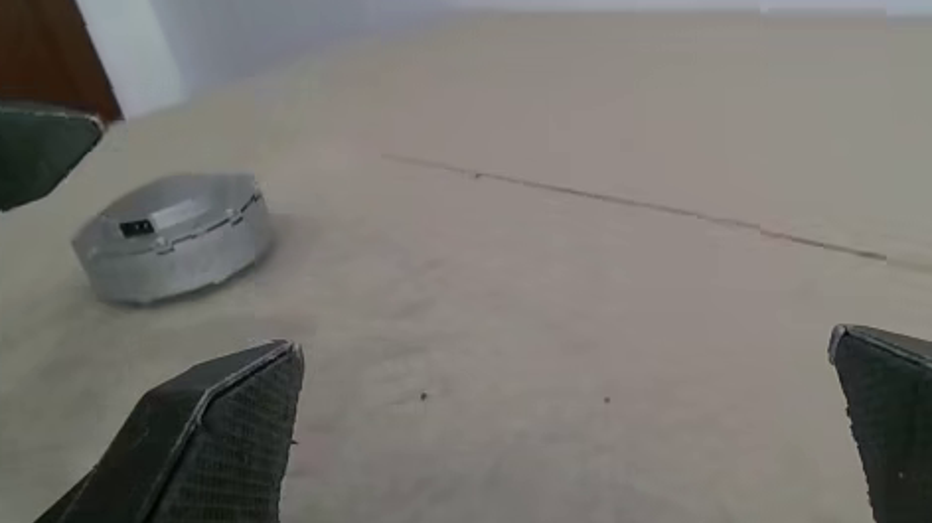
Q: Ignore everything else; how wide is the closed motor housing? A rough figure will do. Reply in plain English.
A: 9 centimeters or so.
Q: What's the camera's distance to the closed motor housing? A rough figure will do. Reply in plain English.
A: Roughly 35 centimeters.
